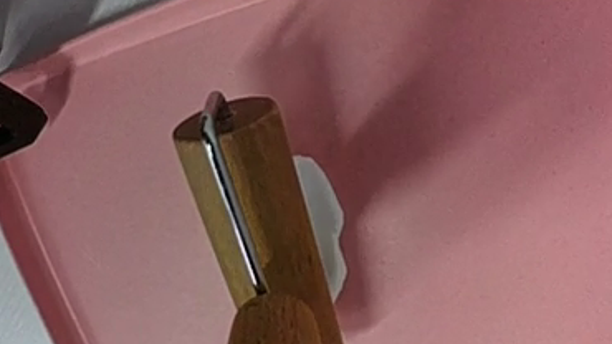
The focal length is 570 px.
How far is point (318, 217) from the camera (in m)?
0.196
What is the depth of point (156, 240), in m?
0.226
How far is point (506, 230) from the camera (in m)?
0.189
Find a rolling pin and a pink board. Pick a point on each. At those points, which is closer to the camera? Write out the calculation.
Rolling pin: pixel (252, 139), depth ≈ 14.3 cm
Pink board: pixel (531, 88), depth ≈ 17.0 cm
Depths: 14.3 < 17.0
Closer to the camera: rolling pin
